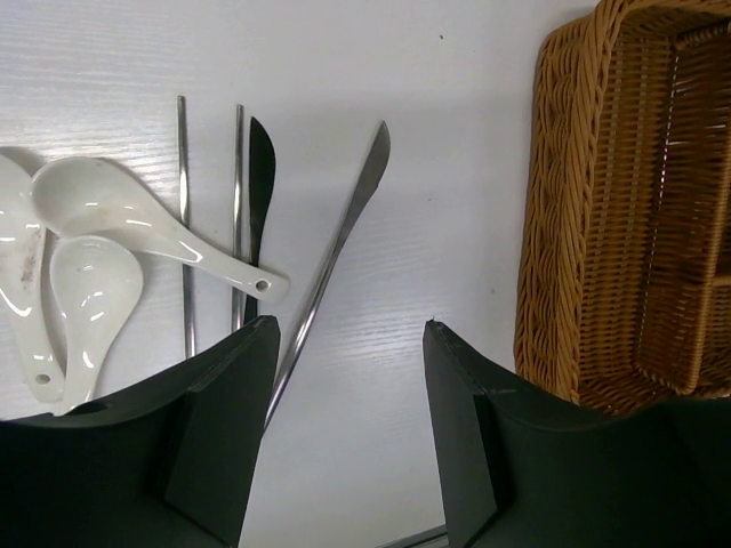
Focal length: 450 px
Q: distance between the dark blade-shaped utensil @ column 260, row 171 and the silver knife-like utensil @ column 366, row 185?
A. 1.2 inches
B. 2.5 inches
B
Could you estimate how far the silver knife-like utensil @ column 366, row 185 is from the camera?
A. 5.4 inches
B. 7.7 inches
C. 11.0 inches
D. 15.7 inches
C
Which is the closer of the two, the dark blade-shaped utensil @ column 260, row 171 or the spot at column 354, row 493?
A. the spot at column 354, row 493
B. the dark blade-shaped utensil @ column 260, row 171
B
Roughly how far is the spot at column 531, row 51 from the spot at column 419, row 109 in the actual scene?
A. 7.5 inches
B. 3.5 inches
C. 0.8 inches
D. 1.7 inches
B
